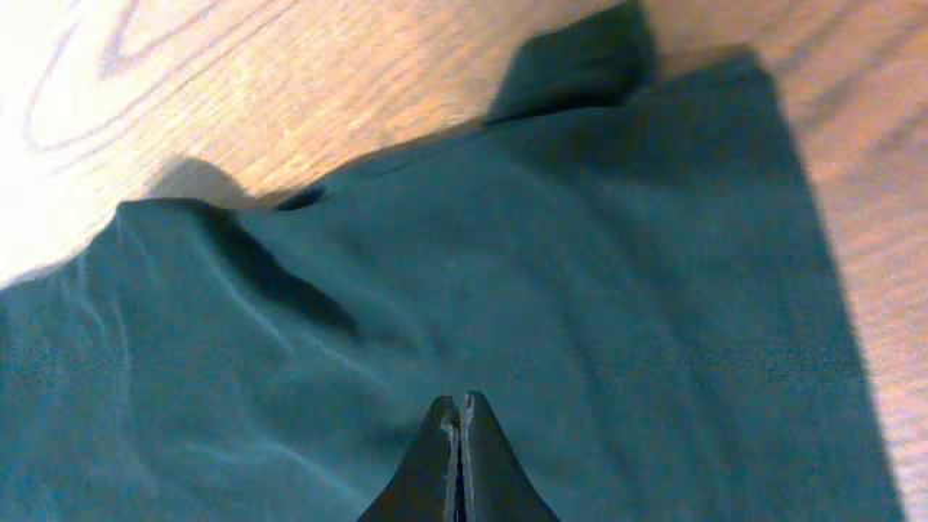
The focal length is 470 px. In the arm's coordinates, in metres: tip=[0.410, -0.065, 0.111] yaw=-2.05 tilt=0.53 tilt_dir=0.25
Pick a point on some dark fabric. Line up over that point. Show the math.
Dark fabric: at (566, 261)
Spot straight below the gripper: (560, 328)
Error right in the picture: about 0.002 m
Error up in the picture: about 0.029 m
Picture right, in the arm's axes = (cos(yaw), sin(yaw)) = (cos(-2.05), sin(-2.05)) = (-0.461, -0.887)
Picture up, in the arm's axes = (-sin(yaw), cos(yaw)) = (0.887, -0.461)
Move = error right * picture right + error up * picture up = 0.002 * (-0.461, -0.887) + 0.029 * (0.887, -0.461) = (0.025, -0.015) m
Target = tip + move = (0.410, -0.065) + (0.025, -0.015) = (0.435, -0.080) m
Length of the move = sqrt(0.025^2 + (-0.015)^2) = 0.029 m
Lined up before moving (within 0.02 m)? 0.029 >= 0.02, so no
